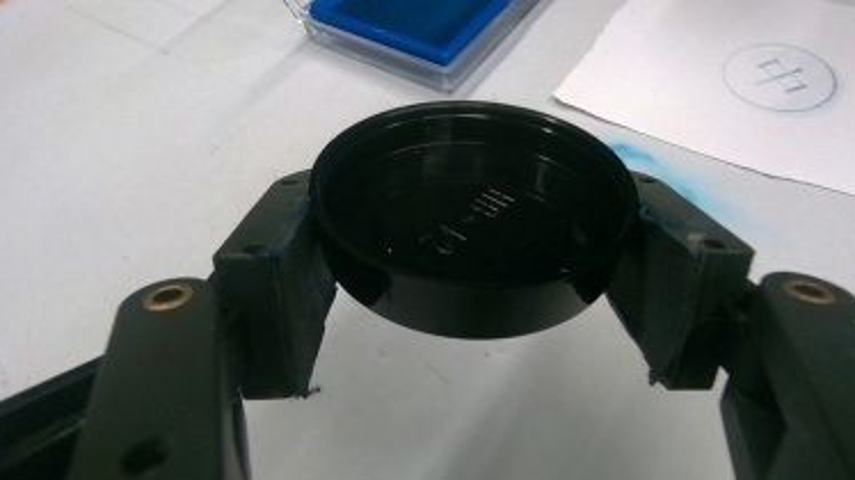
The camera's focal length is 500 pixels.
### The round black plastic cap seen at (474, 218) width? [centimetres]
5.3

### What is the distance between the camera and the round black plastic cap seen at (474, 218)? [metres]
0.091

